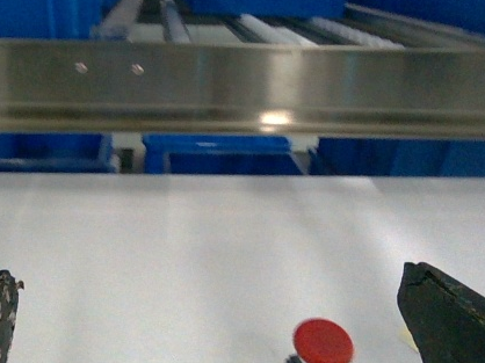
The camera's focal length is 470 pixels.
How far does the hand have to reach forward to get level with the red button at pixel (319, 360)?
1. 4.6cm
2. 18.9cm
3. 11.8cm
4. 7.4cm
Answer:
3.
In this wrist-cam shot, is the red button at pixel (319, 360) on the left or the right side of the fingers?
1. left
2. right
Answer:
2.
